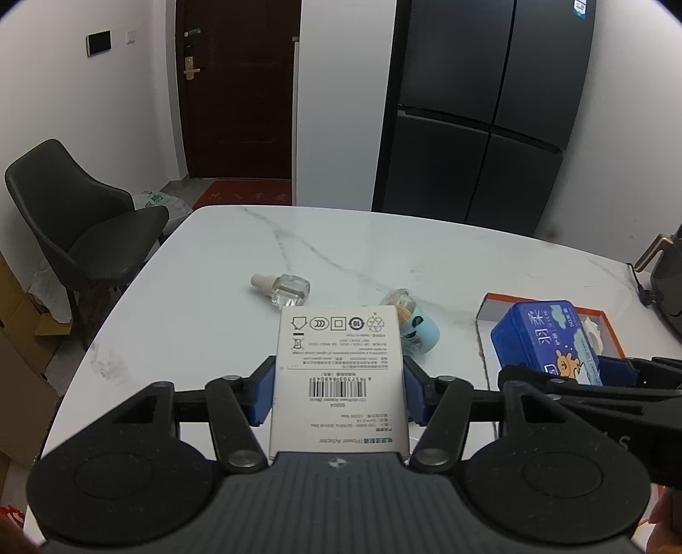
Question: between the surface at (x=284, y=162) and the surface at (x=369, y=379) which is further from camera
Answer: the surface at (x=284, y=162)

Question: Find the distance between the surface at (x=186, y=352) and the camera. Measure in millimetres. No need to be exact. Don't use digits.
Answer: three hundred twenty-nine millimetres

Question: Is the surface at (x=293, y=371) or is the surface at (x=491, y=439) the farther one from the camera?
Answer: the surface at (x=491, y=439)

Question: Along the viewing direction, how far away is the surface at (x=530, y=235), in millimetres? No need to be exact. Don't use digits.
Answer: one thousand three hundred eighty-five millimetres

